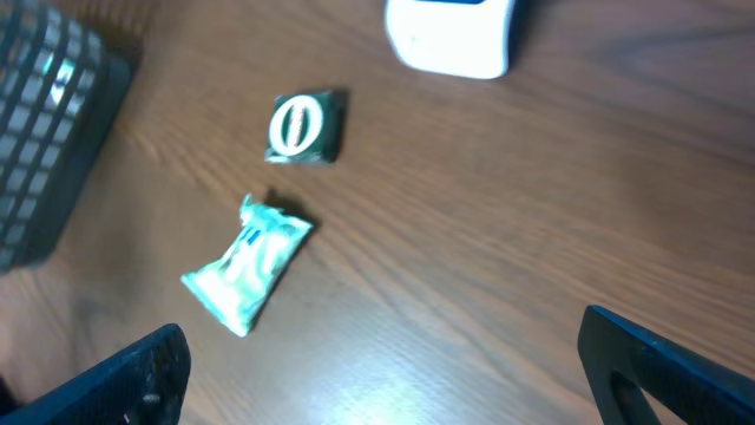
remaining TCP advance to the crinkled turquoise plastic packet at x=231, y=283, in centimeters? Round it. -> Approx. 21 cm.
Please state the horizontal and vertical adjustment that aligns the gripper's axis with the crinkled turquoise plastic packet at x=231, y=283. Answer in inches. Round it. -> Left: 5 in; down: 5 in.
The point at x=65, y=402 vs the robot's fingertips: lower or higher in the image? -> Lower.
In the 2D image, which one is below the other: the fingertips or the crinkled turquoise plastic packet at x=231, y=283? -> The fingertips.
